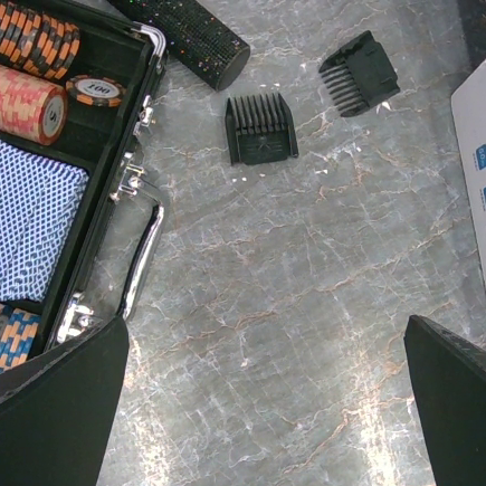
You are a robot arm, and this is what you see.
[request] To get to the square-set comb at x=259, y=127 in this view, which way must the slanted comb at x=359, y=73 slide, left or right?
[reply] left
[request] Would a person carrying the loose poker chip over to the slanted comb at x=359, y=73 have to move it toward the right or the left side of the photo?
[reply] right
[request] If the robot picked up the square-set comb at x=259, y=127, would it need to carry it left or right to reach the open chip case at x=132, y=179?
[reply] left
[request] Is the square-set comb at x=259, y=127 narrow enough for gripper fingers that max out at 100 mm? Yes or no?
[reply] yes
